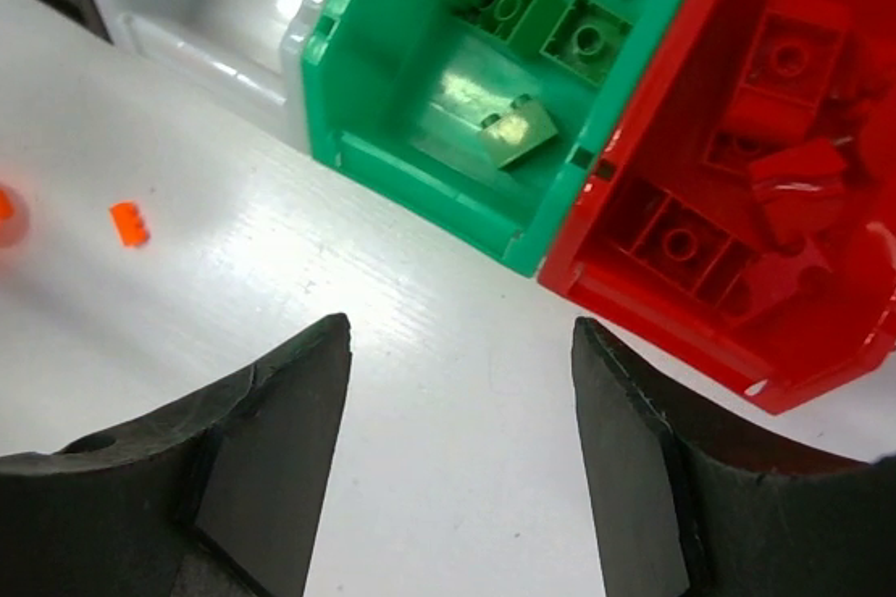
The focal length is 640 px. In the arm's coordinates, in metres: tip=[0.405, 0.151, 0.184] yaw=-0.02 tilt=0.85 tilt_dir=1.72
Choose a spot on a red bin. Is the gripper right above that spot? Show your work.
Red bin: pixel (646, 305)
Spot straight below the gripper: (531, 281)
Offset right in the image ≈ 0.049 m
Offset up in the image ≈ -0.009 m
Image right, in the arm's axes = (cos(yaw), sin(yaw)) = (cos(-0.02), sin(-0.02)) = (1.000, -0.020)
Image up, in the arm's axes = (-sin(yaw), cos(yaw)) = (0.020, 1.000)
Move = offset right × image right + offset up × image up = 0.049 × (1.000, -0.020) + (-0.009) × (0.020, 1.000) = (0.049, -0.010) m
Goal = tip + move = (0.405, 0.151) + (0.049, -0.010) = (0.454, 0.141) m
Length of the move = √(0.049² + (-0.010)²) = 0.050 m
Lined up (within 0.02 m)? 0.050 ≥ 0.02, so no
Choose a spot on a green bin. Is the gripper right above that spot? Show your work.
Green bin: pixel (438, 199)
Spot straight below the gripper: (531, 281)
Offset right in the image ≈ -0.040 m
Offset up in the image ≈ 0.036 m
Image right, in the arm's axes = (cos(yaw), sin(yaw)) = (cos(-0.02), sin(-0.02)) = (1.000, -0.020)
Image up, in the arm's axes = (-sin(yaw), cos(yaw)) = (0.020, 1.000)
Move = offset right × image right + offset up × image up = -0.040 × (1.000, -0.020) + 0.036 × (0.020, 1.000) = (-0.039, 0.037) m
Goal = tip + move = (0.405, 0.151) + (-0.039, 0.037) = (0.366, 0.188) m
Length of the move = √((-0.039)² + 0.037²) = 0.054 m
Lined up (within 0.02 m)? 0.054 ≥ 0.02, so no
